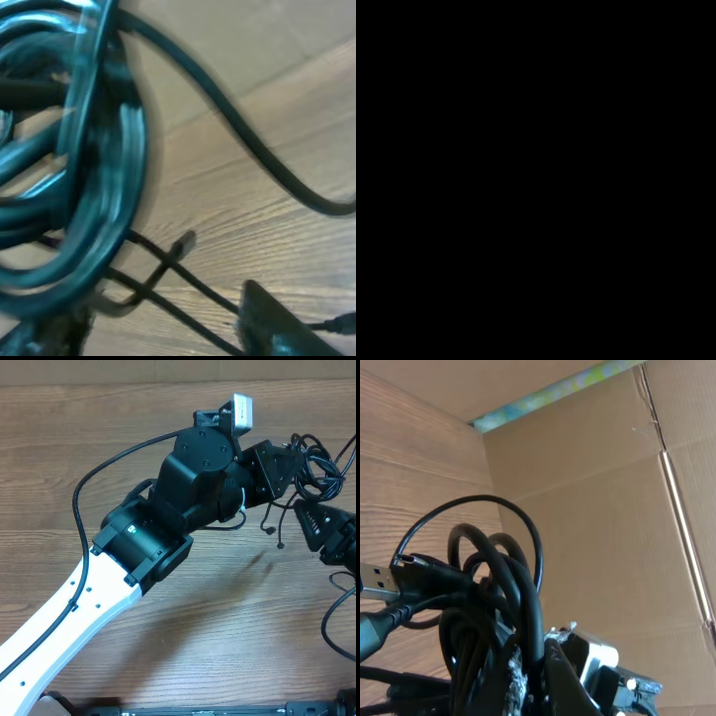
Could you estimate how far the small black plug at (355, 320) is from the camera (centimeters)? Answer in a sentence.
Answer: The depth is 30.8 cm.
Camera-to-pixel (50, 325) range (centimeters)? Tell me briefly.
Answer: 6.5 cm, roughly.
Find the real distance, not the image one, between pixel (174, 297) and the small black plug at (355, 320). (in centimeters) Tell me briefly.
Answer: Straight line: 25.6 cm.
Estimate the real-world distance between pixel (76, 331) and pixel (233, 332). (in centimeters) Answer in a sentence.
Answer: I'd say 36.4 cm.
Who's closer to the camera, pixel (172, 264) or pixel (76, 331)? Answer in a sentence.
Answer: Pixel (76, 331) is the nearer one.
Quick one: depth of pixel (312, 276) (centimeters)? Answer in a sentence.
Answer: It's about 35.9 cm away.
